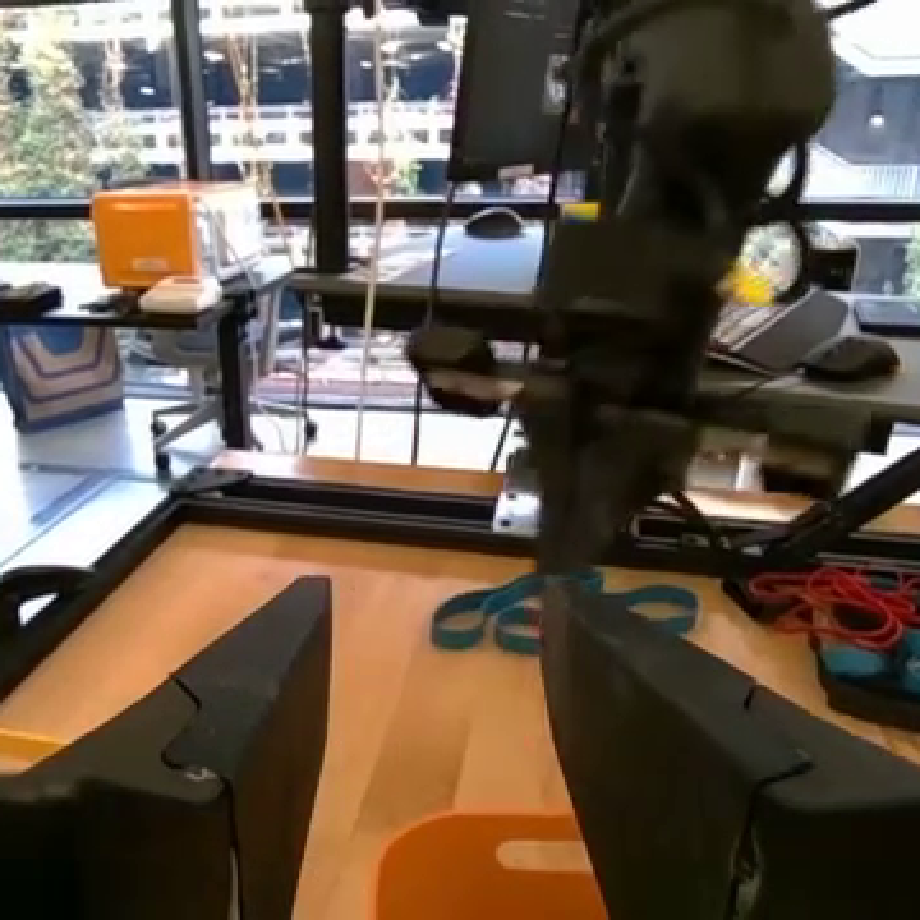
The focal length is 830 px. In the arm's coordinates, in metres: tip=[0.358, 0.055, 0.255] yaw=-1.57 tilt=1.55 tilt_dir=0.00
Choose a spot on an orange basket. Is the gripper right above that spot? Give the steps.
Orange basket: at (481, 867)
Spot straight below the gripper: below the image
Offset right in the image ≈ 0.032 m
Offset up in the image ≈ 0.159 m
Image right, in the arm's axes = (cos(yaw), sin(yaw)) = (cos(-1.57), sin(-1.57)) = (0.001, -1.000)
Image up, in the arm's axes = (-sin(yaw), cos(yaw)) = (1.000, 0.001)
Move = offset right * image right + offset up * image up = 0.032 * (0.001, -1.000) + 0.159 * (1.000, 0.001) = (0.159, -0.032) m
New position = tip + move = (0.358, 0.055) + (0.159, -0.032) = (0.517, 0.023) m
Distance to move = sqrt(0.159^2 + (-0.032)^2) = 0.162 m
Lined up (within 0.02 m)? 0.162 >= 0.02, so no
